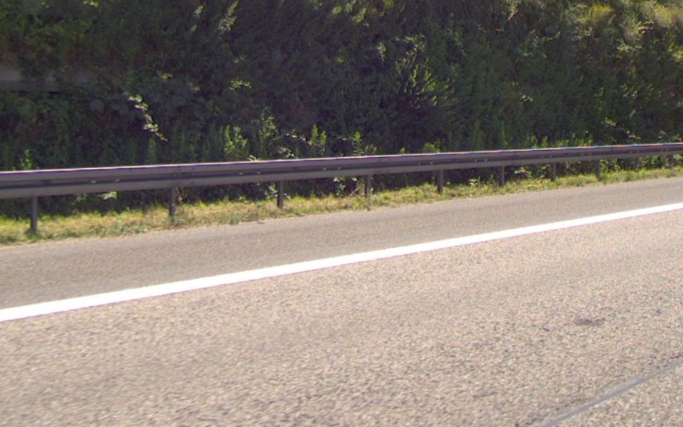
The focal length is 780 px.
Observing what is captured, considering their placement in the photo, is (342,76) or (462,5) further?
(462,5)

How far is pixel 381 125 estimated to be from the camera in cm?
1713

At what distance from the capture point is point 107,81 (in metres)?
12.9

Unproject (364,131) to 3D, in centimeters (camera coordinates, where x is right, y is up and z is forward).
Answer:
(49, 169, 1657)

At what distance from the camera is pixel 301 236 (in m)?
9.29

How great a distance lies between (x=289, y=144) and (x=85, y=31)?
4.06 meters

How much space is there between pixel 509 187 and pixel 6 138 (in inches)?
357

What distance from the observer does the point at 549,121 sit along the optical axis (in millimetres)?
21754

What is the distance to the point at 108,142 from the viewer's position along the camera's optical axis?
42.0 feet

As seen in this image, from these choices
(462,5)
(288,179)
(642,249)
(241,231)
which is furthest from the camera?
(462,5)

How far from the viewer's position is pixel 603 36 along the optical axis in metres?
24.3

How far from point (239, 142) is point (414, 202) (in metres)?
3.19

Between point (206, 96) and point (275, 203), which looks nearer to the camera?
point (275, 203)

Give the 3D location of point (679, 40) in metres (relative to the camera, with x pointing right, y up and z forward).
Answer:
(12.25, 6.08, 28.51)

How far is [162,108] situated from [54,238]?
191 inches

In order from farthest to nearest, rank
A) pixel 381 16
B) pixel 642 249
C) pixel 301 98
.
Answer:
pixel 381 16 → pixel 301 98 → pixel 642 249

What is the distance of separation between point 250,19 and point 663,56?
710 inches

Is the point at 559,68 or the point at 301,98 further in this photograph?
the point at 559,68

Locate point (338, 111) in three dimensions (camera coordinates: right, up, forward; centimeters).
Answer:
(-7, 206, 1631)

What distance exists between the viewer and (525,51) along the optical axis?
2126 centimetres

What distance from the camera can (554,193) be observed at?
570 inches

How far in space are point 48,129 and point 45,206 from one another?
4.57ft

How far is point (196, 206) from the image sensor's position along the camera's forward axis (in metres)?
11.9
